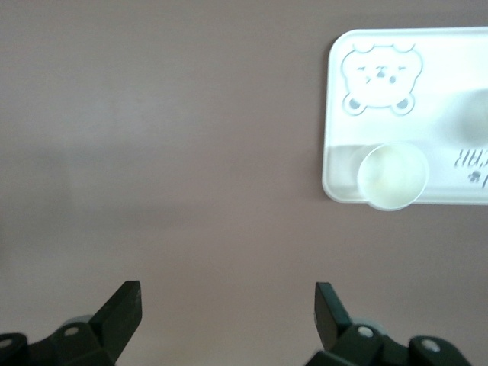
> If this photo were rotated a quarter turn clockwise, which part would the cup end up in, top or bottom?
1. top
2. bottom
2
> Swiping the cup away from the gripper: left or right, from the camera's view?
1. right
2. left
1
